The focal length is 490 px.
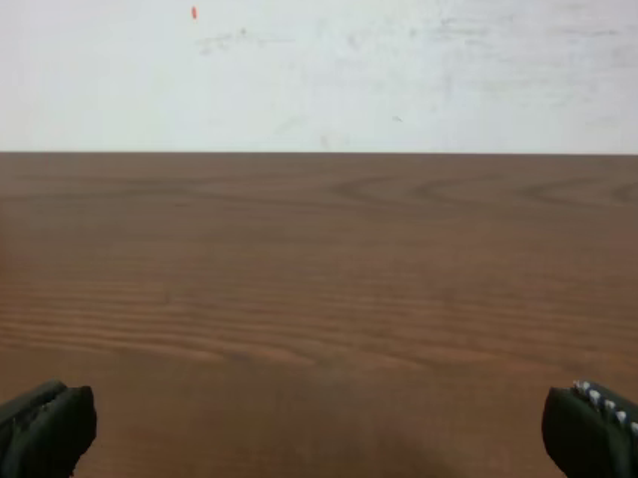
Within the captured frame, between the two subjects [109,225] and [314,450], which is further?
[109,225]

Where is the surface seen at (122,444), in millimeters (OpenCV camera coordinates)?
(-111, 117, 278)

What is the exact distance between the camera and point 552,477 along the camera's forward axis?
0.252 metres

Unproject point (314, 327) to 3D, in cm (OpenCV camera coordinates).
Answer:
(-0.3, 6.4, 35.3)

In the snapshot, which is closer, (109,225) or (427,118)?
(109,225)

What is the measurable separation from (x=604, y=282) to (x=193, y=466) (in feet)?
1.075

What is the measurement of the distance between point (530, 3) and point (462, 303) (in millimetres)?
347

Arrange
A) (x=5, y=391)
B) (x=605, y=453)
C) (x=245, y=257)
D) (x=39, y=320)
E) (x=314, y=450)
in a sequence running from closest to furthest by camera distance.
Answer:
(x=605, y=453) → (x=314, y=450) → (x=5, y=391) → (x=39, y=320) → (x=245, y=257)

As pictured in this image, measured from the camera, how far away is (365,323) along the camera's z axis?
1.160 feet

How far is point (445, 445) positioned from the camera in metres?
0.270

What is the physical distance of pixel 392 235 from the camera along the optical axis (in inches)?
17.73

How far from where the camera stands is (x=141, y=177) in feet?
1.891

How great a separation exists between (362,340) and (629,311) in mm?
199

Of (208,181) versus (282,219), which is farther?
(208,181)

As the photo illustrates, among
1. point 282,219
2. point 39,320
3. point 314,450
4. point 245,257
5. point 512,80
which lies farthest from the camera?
point 512,80

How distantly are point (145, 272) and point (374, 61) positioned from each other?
340 mm

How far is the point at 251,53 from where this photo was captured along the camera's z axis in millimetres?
562

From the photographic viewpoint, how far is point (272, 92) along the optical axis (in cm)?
58.3

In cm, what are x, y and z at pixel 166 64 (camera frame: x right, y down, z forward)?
(-18.0, -20.7, 57.8)

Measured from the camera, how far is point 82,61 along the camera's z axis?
23.06 inches

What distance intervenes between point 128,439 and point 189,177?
0.349 m

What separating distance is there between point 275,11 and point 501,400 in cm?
45.3

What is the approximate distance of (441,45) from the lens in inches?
21.21
